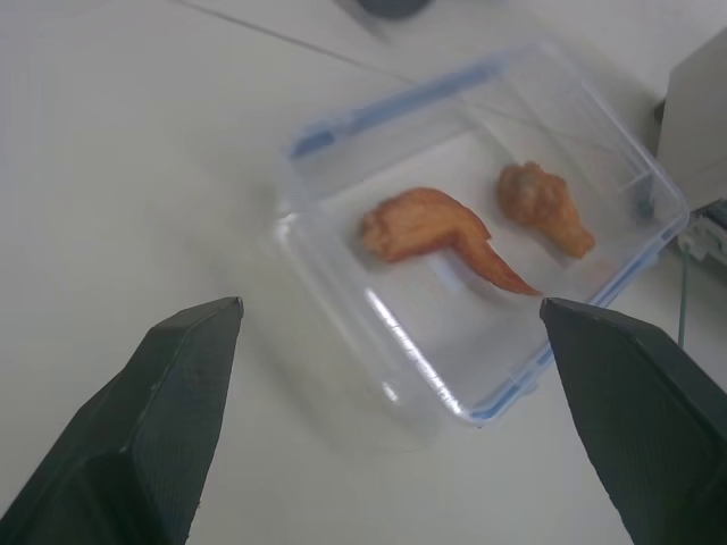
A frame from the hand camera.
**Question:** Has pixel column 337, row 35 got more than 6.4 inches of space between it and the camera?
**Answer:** yes

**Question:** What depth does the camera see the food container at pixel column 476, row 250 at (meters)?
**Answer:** 0.233

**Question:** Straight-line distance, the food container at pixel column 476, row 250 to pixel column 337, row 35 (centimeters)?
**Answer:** 15.5

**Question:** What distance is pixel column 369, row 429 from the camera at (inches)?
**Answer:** 7.5

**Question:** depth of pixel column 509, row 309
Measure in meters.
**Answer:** 0.237

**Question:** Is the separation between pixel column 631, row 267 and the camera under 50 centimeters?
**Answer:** yes

